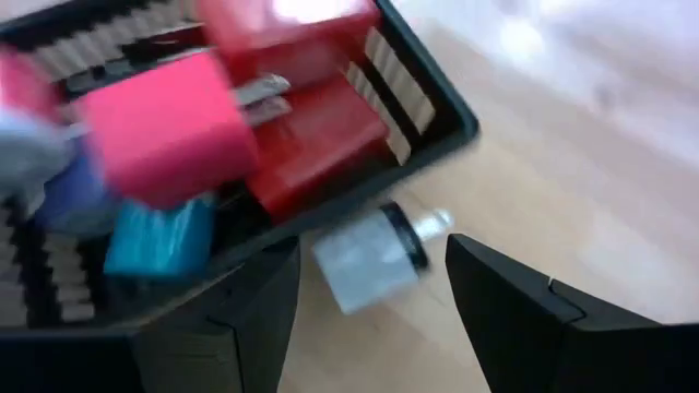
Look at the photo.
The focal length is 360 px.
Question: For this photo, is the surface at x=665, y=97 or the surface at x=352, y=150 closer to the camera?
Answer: The surface at x=352, y=150.

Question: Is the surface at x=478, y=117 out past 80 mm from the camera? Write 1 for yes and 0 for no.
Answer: 1

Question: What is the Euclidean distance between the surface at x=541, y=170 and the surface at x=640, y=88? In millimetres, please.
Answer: 73 mm.

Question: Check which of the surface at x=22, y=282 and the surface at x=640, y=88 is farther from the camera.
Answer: The surface at x=640, y=88.

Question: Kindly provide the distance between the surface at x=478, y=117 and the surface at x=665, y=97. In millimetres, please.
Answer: 96 mm.

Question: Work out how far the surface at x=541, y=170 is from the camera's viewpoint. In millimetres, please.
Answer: 162 mm.

